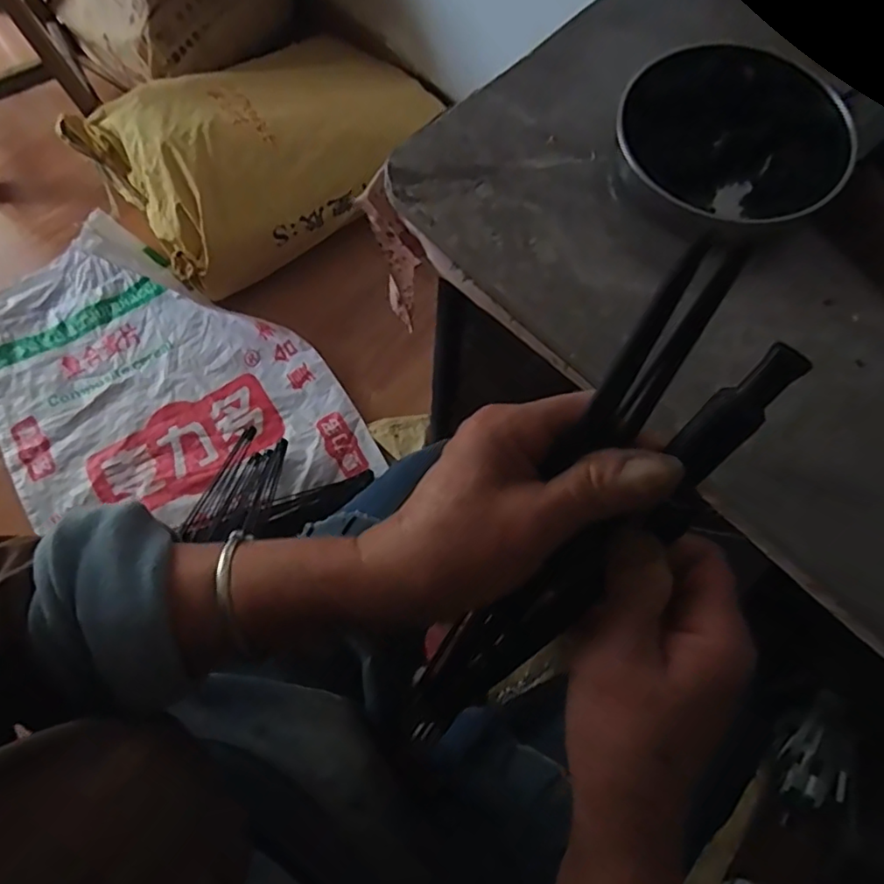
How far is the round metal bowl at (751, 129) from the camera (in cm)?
37.1
